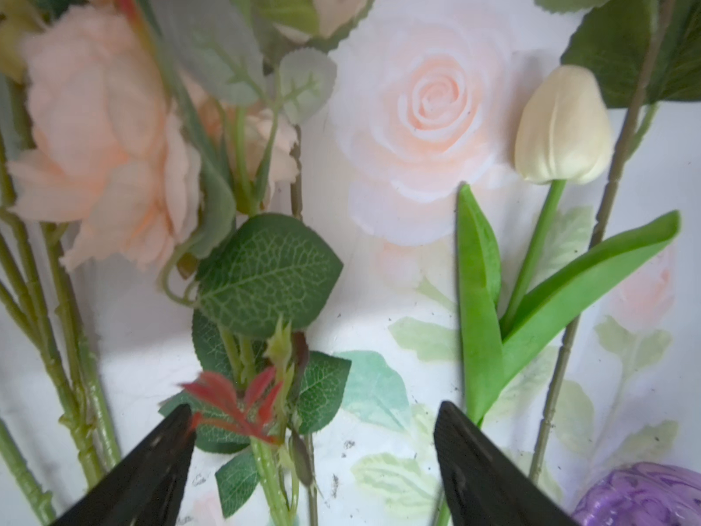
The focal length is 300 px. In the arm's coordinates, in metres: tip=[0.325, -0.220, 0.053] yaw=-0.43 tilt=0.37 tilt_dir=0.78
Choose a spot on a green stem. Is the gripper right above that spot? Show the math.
Green stem: pixel (39, 497)
Going straight down, the gripper lands at: (309, 376)
Offset right in the image ≈ -0.107 m
Offset up in the image ≈ -0.042 m
Image right, in the arm's axes = (cos(yaw), sin(yaw)) = (cos(-0.43), sin(-0.43)) = (0.909, -0.417)
Image up, in the arm's axes = (-sin(yaw), cos(yaw)) = (0.417, 0.909)
Move = offset right × image right + offset up × image up = -0.107 × (0.909, -0.417) + (-0.042) × (0.417, 0.909) = (-0.115, 0.006) m
Goal = tip + move = (0.325, -0.220) + (-0.115, 0.006) = (0.210, -0.214) m
Length of the move = √((-0.115)² + 0.006²) = 0.115 m
Lined up (within 0.02 m)? 0.115 ≥ 0.02, so no
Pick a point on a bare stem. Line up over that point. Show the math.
Bare stem: pixel (638, 99)
Going straight down, the gripper lands at: (309, 376)
Offset right in the image ≈ 0.137 m
Offset up in the image ≈ 0.107 m
Image right, in the arm's axes = (cos(yaw), sin(yaw)) = (cos(-0.43), sin(-0.43)) = (0.909, -0.417)
Image up, in the arm's axes = (-sin(yaw), cos(yaw)) = (0.417, 0.909)
Move = offset right × image right + offset up × image up = 0.137 × (0.909, -0.417) + 0.107 × (0.417, 0.909) = (0.169, 0.040) m
Goal = tip + move = (0.325, -0.220) + (0.169, 0.040) = (0.494, -0.180) m
Length of the move = √(0.169² + 0.040²) = 0.174 m
Already lined up (within 0.02 m)? 0.174 ≥ 0.02, so no
